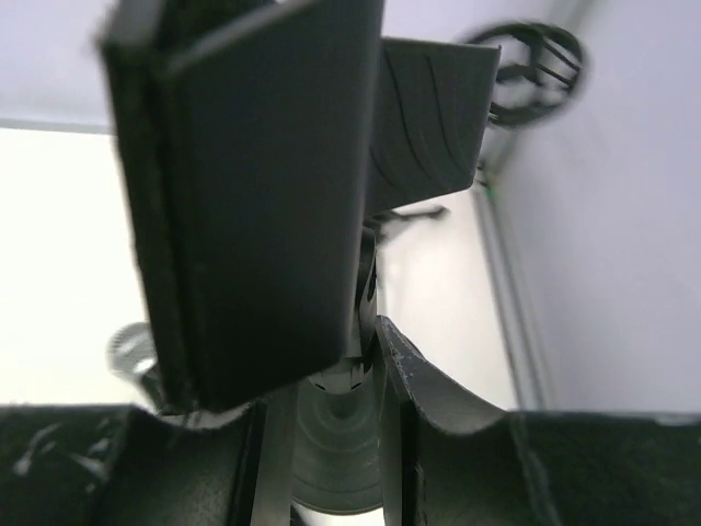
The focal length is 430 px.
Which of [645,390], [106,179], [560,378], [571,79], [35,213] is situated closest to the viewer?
[571,79]

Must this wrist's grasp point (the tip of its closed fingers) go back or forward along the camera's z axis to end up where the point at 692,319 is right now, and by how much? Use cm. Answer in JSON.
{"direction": "forward", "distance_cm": 13.5}

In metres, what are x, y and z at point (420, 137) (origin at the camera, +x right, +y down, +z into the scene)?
(0.017, -0.032, 0.107)

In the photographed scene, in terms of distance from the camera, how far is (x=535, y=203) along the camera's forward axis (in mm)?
485

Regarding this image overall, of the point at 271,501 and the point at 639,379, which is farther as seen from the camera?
the point at 639,379

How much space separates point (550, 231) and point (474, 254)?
3.25 inches

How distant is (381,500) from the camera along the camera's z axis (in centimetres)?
22.2

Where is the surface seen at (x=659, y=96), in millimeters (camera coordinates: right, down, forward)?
(233, -128, 320)

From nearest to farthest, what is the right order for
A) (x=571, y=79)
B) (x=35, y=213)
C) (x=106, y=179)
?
(x=571, y=79), (x=35, y=213), (x=106, y=179)

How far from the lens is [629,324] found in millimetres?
338

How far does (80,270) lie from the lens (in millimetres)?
428

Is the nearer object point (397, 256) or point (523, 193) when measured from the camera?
point (397, 256)

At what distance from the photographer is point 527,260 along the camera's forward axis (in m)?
0.487

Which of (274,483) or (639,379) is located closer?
(274,483)

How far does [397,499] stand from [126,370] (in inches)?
12.76

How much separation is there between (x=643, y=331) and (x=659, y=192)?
4.14 inches

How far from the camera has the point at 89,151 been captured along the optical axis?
0.514 metres

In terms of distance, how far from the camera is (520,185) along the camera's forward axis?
518 millimetres

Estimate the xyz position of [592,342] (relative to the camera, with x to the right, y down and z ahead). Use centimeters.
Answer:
(21.5, 6.7, 37.9)

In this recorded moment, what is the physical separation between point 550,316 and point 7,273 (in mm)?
546

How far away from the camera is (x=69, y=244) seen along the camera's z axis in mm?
442

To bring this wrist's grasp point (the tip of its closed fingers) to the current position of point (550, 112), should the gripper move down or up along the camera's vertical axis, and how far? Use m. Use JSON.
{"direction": "up", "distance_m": 0.123}

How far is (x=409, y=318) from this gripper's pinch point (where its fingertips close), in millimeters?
296

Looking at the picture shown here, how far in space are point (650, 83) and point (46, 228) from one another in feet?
1.893

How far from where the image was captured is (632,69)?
0.348 metres

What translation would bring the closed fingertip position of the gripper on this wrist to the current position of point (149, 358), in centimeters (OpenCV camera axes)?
(-15.8, 5.4, 19.4)

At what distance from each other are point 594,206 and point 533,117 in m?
0.147
